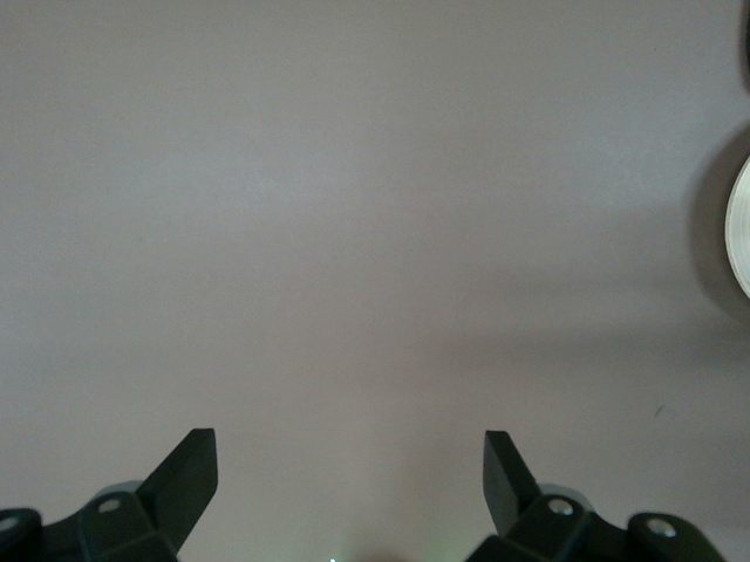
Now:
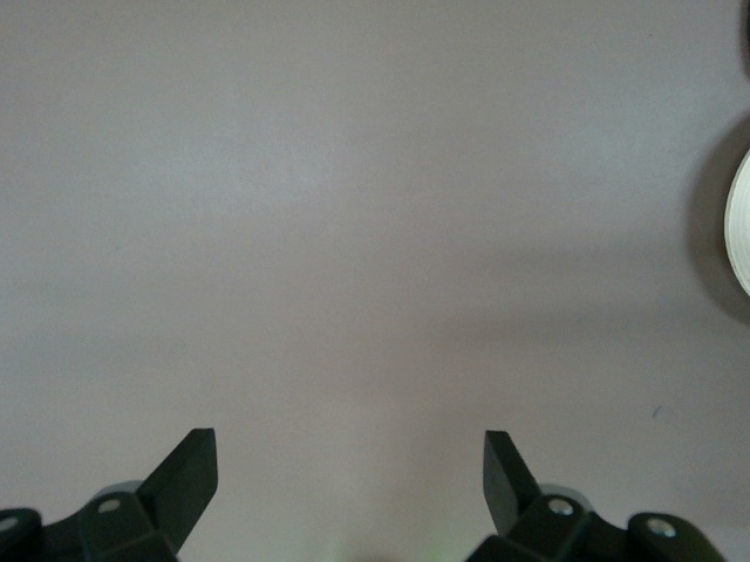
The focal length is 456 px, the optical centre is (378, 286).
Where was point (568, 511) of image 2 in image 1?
on the gripper
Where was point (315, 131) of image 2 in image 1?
[336, 132]
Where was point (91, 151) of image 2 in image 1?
[122, 146]
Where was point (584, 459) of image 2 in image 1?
[587, 456]
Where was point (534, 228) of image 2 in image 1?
[543, 229]
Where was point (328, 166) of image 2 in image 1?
[347, 165]
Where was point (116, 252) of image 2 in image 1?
[140, 242]
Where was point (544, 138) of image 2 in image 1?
[553, 143]
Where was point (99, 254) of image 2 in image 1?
[123, 244]
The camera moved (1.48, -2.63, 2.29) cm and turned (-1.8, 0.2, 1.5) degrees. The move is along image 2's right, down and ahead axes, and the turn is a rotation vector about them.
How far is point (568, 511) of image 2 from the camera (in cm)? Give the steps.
Same point in image 1: it moves with the camera, so can't triangulate
Depth by eye ≈ 10.5 cm
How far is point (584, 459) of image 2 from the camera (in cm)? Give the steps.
Same point in image 1: (587, 456)
Lens distortion: small
Corrected for the turn = (587, 456) rotated by (1.8, -0.2, -1.5) degrees = (587, 434)
Disparity in y = 434 - 459 = -25 px
Pixels from centre = 434 - 286 = 148 px
Depth = (focal length · move down - pixels from centre · move ahead) / disparity = (456 · (-2.63) - 148 · 2.29) / (-25) = (-1199.28 - 338.92) / (-25) = -1538.2 / (-25) = 61.5 cm
